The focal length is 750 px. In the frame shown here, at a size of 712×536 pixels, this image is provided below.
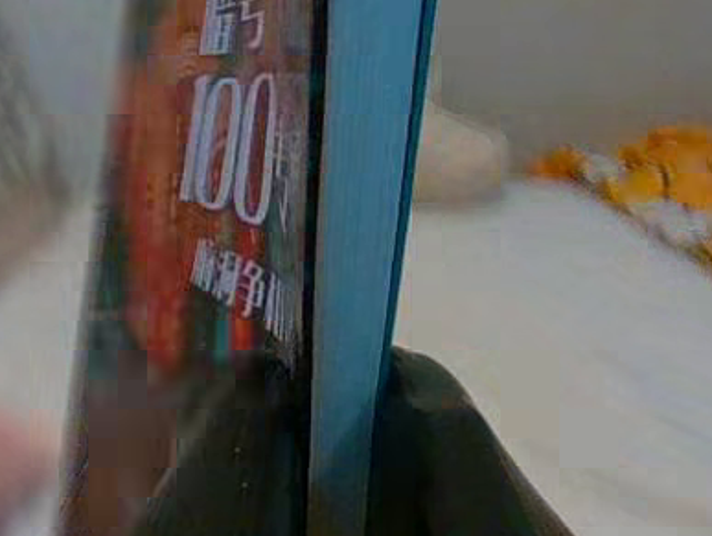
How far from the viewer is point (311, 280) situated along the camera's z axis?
79mm

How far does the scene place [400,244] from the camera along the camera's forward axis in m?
0.081

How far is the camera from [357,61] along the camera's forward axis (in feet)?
0.253

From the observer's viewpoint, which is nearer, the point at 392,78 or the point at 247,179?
the point at 392,78

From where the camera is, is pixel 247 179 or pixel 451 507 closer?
pixel 451 507

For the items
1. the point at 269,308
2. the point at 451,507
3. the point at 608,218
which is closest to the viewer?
the point at 451,507

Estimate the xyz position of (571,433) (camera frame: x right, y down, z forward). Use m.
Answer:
(0.153, 0.120, 0.547)

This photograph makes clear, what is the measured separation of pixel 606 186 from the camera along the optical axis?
1213 millimetres

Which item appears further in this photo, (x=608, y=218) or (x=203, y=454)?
(x=608, y=218)

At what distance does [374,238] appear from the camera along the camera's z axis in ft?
0.261

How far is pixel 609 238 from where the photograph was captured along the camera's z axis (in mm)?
995

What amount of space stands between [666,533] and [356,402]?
424mm

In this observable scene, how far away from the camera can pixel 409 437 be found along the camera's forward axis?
0.077m

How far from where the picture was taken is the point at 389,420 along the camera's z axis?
0.082 m

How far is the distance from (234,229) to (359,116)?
0.175 feet

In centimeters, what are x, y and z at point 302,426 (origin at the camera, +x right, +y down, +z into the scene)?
(-0.6, 1.8, 8.2)

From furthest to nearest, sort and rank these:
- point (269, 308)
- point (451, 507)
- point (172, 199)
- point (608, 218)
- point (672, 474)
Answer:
point (608, 218) → point (672, 474) → point (172, 199) → point (269, 308) → point (451, 507)

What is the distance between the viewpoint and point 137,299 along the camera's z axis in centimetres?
16.2

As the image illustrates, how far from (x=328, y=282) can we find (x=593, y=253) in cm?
90.8

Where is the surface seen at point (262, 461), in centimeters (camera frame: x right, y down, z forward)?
(-0.9, 1.9, 6.9)

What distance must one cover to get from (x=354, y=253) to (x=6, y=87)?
3.714 ft

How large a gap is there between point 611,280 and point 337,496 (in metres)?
0.822

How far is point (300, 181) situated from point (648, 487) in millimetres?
471
